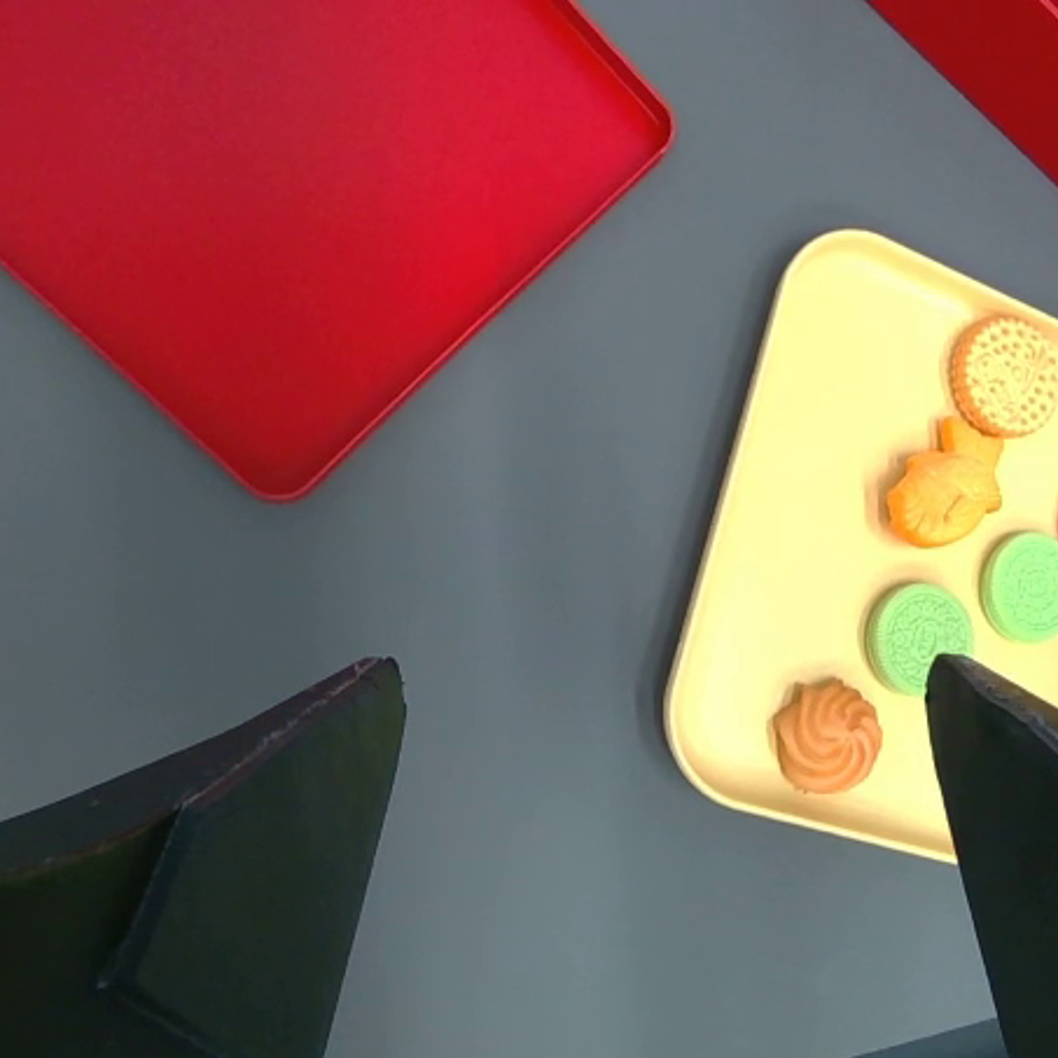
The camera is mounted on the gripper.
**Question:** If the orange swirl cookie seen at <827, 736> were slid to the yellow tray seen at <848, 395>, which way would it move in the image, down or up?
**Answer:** Up

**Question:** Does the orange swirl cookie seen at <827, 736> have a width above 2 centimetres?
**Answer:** Yep

